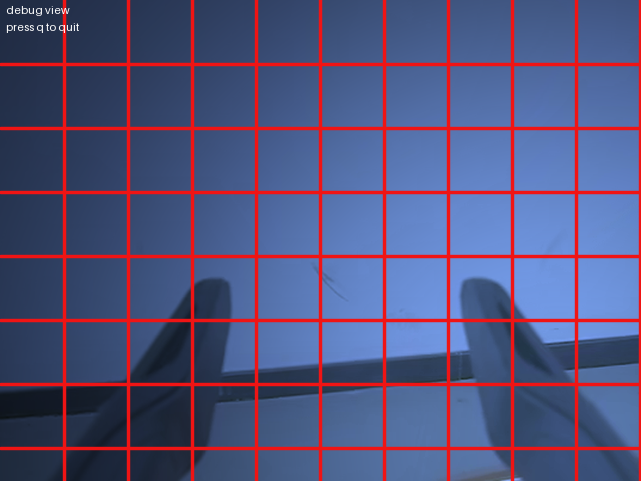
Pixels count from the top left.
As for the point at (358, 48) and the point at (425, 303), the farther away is the point at (425, 303).
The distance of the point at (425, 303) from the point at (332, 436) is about 19 cm.
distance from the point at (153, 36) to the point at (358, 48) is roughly 19 cm
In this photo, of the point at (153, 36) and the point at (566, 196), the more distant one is the point at (566, 196).
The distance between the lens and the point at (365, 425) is 70 cm.
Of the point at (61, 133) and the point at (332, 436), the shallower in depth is the point at (61, 133).
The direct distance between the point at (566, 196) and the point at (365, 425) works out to 35 cm.
